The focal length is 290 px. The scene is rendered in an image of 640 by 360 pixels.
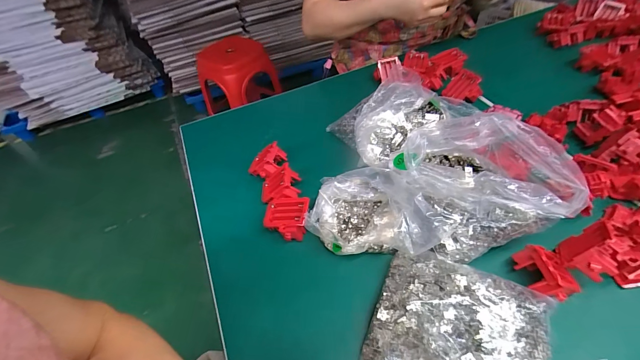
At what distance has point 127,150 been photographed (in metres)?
1.904

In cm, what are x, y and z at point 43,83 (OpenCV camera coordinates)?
(-158.9, -55.6, 168.9)

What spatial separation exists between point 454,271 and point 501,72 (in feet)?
1.656

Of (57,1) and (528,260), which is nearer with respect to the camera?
(528,260)

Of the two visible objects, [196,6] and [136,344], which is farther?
[196,6]

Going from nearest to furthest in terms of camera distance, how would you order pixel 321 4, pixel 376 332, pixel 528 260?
pixel 376 332 < pixel 528 260 < pixel 321 4

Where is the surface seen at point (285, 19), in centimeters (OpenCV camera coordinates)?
(-21.4, -99.8, 182.9)

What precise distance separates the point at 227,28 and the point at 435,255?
1.789m

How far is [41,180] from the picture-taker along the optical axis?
1.879 meters

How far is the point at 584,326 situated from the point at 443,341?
0.192m

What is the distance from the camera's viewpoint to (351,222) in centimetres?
43.1

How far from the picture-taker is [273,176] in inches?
19.46

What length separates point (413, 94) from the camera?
51.2cm

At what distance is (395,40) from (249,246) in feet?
2.060

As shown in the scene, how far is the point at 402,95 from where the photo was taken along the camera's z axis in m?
0.510

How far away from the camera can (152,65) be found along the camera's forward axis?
207.3 cm

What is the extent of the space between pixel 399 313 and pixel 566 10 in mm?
888

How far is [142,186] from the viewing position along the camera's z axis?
5.886 feet

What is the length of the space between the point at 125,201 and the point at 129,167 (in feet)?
0.719

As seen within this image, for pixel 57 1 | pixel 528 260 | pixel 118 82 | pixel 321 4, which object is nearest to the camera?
pixel 528 260

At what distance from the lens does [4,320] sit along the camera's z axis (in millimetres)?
217

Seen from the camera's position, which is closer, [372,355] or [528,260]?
[372,355]

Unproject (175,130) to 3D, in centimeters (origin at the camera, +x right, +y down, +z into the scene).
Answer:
(-89.9, -30.7, 182.7)
